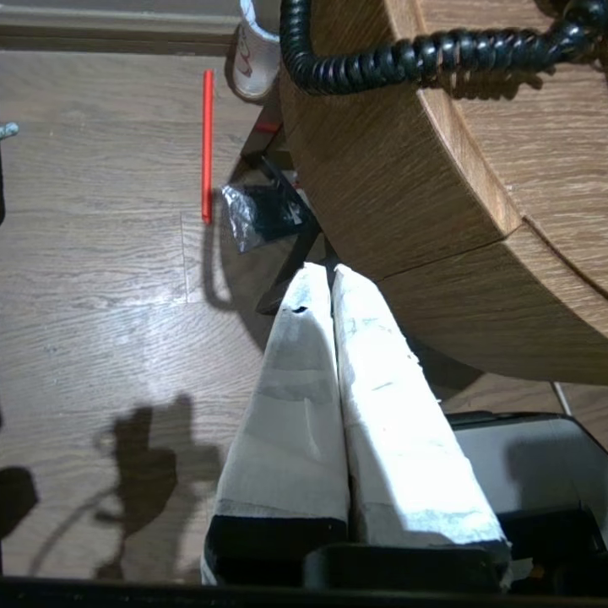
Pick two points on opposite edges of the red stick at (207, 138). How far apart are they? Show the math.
True size ≈ 24.1 cm
Endpoints: (206, 224), (208, 70)
Size in pixels = √((208 - 206)² + (224 - 70)²) = 154 px
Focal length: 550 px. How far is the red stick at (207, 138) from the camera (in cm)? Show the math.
Distance from the camera = focal length × true size / size in pixels = 550 × 24.1 / 154 = 86.1 cm
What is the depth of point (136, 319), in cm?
78.5
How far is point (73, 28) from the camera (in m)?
0.747
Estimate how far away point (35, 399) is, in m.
0.747
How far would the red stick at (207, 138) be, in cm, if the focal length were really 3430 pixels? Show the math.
Distance from the camera = focal length × true size / size in pixels = 3430 × 24.1 / 154 = 536.8 cm
